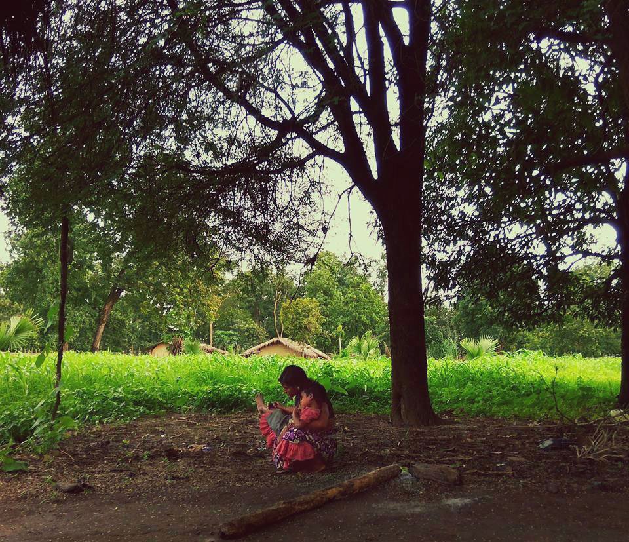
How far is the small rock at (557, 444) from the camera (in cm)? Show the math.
Endpoints: (538, 445), (573, 443)
Physical size ≈ 36.8 cm
Apparent size = √((573 − 538)² + (445 − 443)²) = 35 px
Focal length ≈ 580 px
Distance = focal length × physical size ÷ apparent size = 580 × 36.8 ÷ 35 = 609.8 cm
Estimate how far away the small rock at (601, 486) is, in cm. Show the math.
Endpoints: (590, 486), (617, 486)
Physical size ≈ 22.0 cm
Apparent size = 617 − 590 = 27 px
Distance = focal length × physical size ÷ apparent size = 580 × 22.0 ÷ 27 = 472.6 cm
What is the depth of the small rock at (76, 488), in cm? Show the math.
Endpoints: (56, 487), (92, 487)
Physical size ≈ 31.9 cm
Apparent size = 92 − 56 = 36 px
Distance = focal length × physical size ÷ apparent size = 580 × 31.9 ÷ 36 = 513.9 cm
